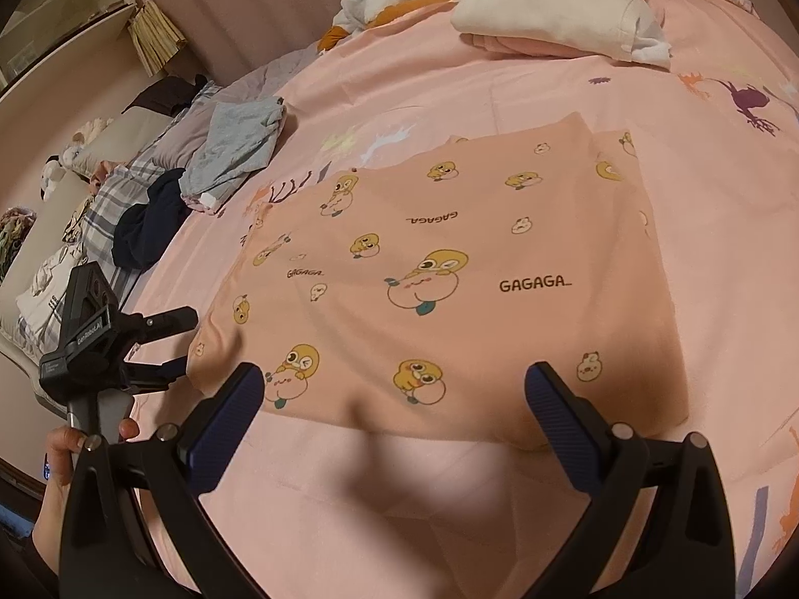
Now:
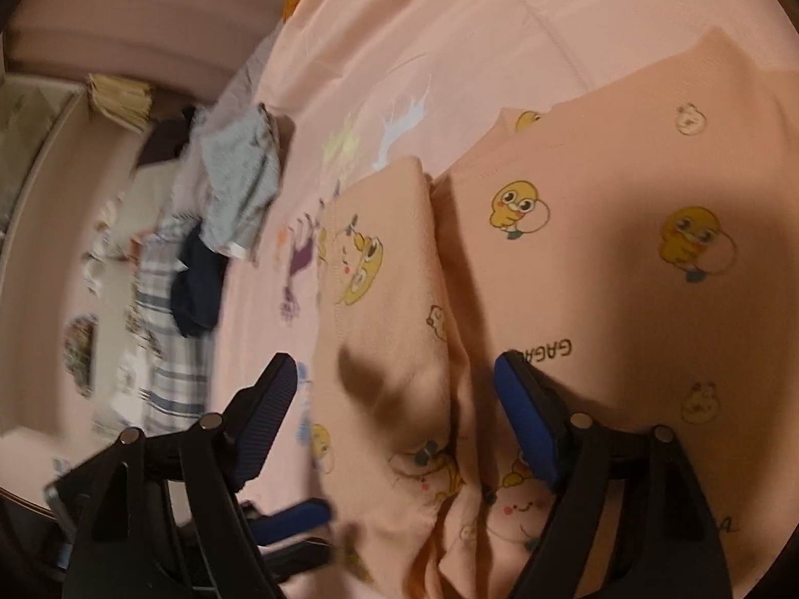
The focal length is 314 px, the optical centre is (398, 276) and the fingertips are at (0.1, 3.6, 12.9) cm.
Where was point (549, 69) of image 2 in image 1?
[484, 124]
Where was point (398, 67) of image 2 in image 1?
[399, 108]
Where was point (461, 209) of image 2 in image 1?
[412, 170]
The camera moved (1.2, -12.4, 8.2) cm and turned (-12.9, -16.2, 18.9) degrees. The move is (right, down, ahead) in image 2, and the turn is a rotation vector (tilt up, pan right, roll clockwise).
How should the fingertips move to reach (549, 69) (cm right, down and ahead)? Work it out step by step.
In image 1: (484, 124)
Lens distortion: significant, but it mostly cancels in the depth
With the camera's turn undone = (484, 124) rotated by (12.9, 16.2, -18.9) degrees = (527, -45)
Shift in y = -45 − 69 = -114 px
Pixels from centre = -45 − 276 = -321 px
Depth = (focal length × move down − pixels from centre × move ahead) / shift = (314 × (-12.4) − (-321) × 8.2) / (-114) = (-3893.6 − (-2632.2)) / (-114) = -1261.4 / (-114) = 11.1 cm
Right of the camera ≈ 7.1 cm
Down from the camera ≈ -9.8 cm
From the fingertips = (right, down, depth) − fingertips = (7.1, -9.8, 11.1) − (0.1, 3.6, 12.9) = (7.0, -13.4, -1.8) cm
Between the fingers? no
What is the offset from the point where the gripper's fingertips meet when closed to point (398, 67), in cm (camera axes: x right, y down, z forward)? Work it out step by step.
In image 1: (399, 108)
Lens distortion: significant, but it mostly cancels in the depth
With the camera's turn undone = (399, 108) rotated by (12.9, 16.2, -18.9) degrees = (417, -5)
Shift in y = -5 − 67 = -72 px
Pixels from centre = -5 − 276 = -281 px
Depth = (focal length × move down − pixels from centre × move ahead) / shift = (314 × (-12.4) − (-281) × 8.2) / (-72) = (-3893.6 − (-2304.2)) / (-72) = -1589.4 / (-72) = 22.1 cm
Right of the camera ≈ 0.0 cm
Down from the camera ≈ -17.5 cm
From the fingertips = (right, down, depth) − fingertips = (0.0, -17.5, 22.1) − (0.1, 3.6, 12.9) = (-0.1, -21.1, 9.2) cm
Between the fingers? no
